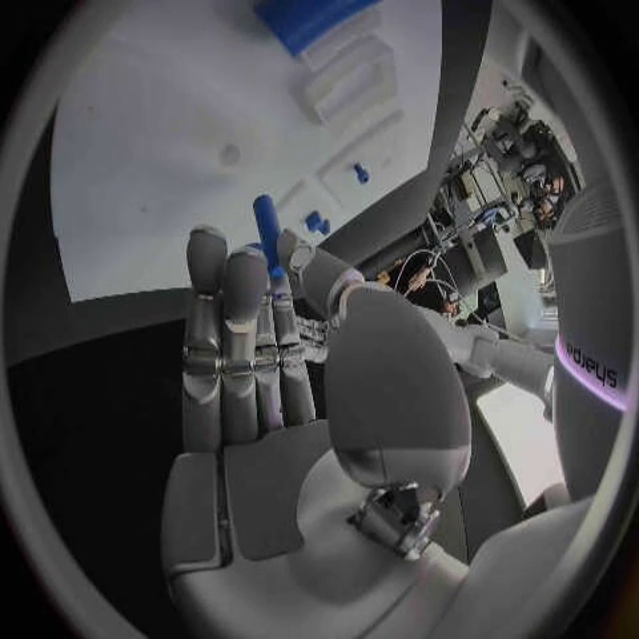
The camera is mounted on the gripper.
Please tell me the depth of the spot at <337, 153> as seen from the camera.
15.9cm

how far apart the spot at <443, 236> and the spot at <337, 153>
130.1cm

For this image, determine the depth of the spot at <176, 184>.
9.7cm

Estimate the distance that separates the spot at <173, 276> and the spot at <392, 128>.
30.7cm

By how much does the camera's distance to the spot at <400, 229> exceed its distance to the spot at <396, 192>?
24.5cm

For this image, is the spot at <443, 236> less than 79cm away from the camera?
No

closest to cam between the spot at <392, 128> and the spot at <173, 276>?
The spot at <392, 128>

